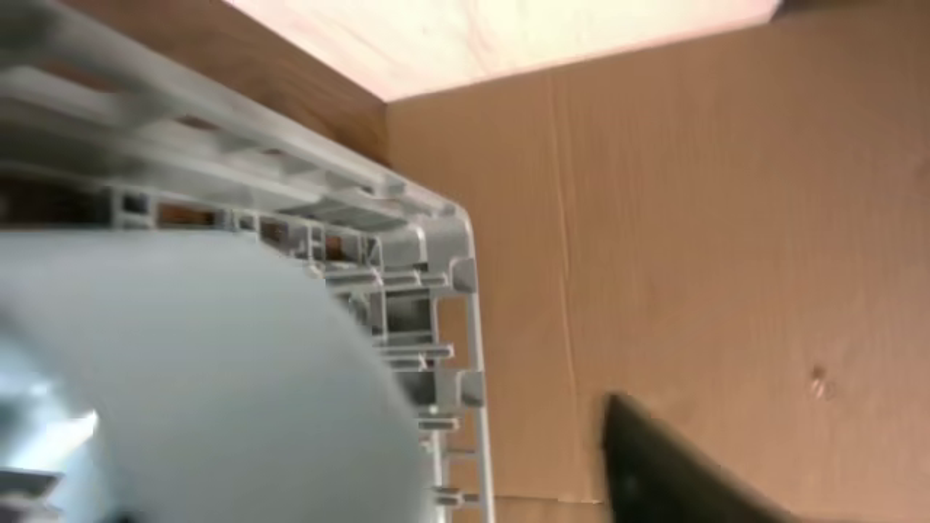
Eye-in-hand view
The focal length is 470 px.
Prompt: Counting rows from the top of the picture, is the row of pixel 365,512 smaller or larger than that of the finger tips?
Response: larger

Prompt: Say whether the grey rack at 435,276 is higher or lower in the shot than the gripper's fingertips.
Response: higher

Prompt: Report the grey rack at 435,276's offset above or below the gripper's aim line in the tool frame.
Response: down by 11.1 cm

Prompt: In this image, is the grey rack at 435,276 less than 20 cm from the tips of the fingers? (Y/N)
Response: N

